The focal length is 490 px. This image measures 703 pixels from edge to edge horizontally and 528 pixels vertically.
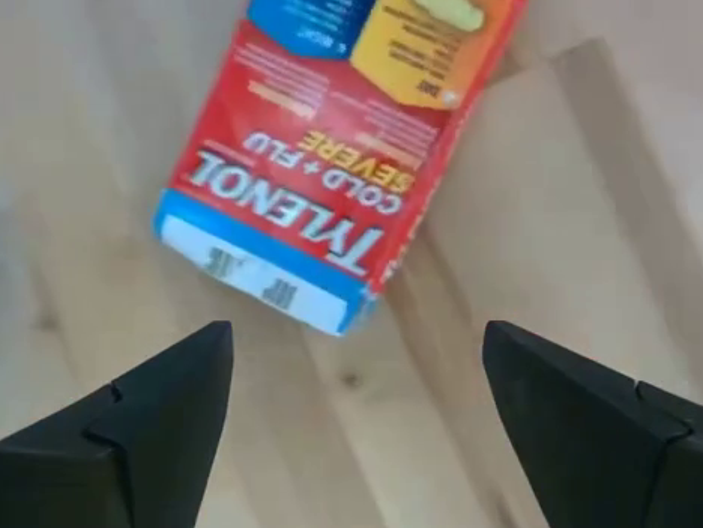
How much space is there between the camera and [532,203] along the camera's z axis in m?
0.164

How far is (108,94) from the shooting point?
17.5 cm

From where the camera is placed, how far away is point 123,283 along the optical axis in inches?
6.98

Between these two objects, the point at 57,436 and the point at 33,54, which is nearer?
the point at 57,436

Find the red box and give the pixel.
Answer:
(343, 146)

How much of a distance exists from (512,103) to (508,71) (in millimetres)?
10

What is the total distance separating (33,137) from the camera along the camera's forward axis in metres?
0.177

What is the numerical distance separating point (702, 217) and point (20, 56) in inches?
9.67

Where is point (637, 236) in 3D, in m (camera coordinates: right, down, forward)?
(0.093, -0.009, 0.163)

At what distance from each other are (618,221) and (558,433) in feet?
0.342

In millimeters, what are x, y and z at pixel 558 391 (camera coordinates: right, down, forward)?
(35, 21, 83)

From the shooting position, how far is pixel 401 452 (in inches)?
6.75

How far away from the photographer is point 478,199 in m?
0.165

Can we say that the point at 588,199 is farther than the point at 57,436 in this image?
Yes

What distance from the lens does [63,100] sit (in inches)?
6.91

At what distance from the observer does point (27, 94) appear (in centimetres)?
17.6

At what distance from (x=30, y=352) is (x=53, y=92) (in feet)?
0.327
